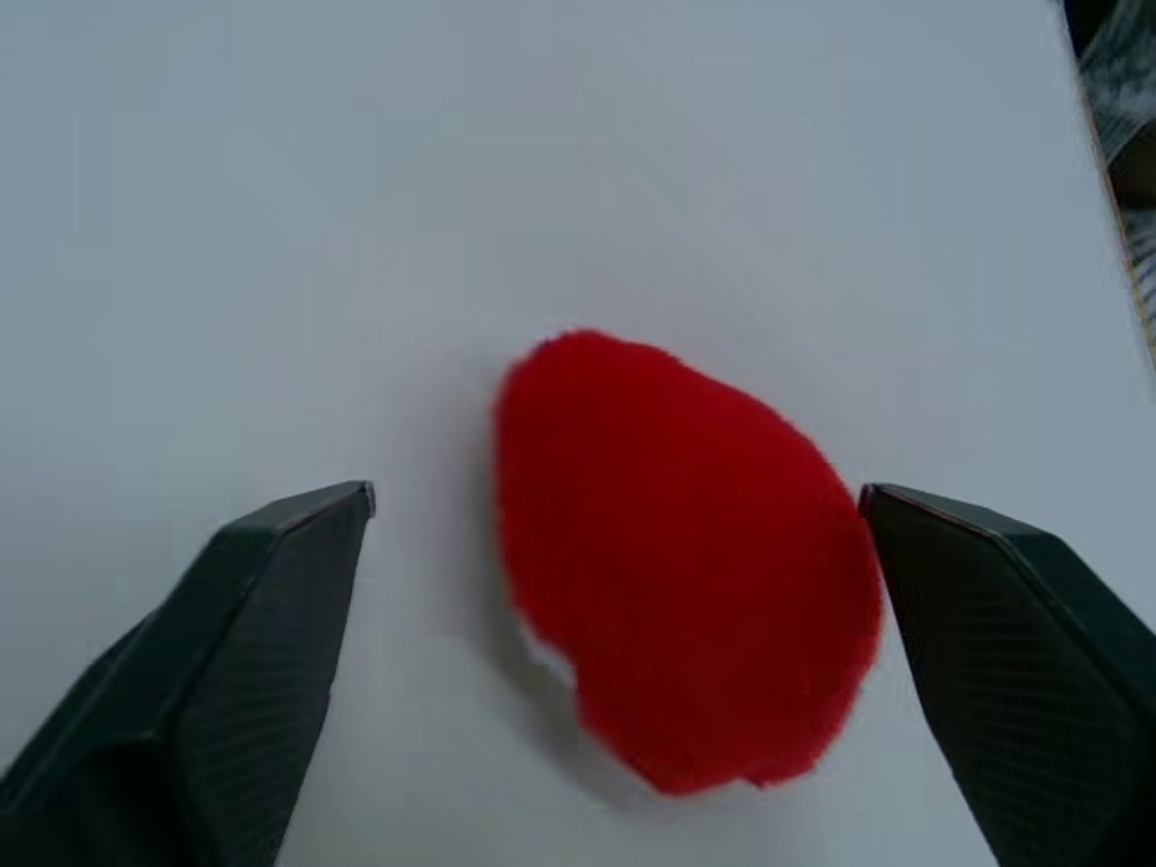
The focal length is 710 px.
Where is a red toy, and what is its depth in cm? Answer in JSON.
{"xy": [685, 559], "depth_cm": 9.3}
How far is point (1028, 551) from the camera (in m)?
0.07
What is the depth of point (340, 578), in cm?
8.8
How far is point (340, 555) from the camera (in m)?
0.09
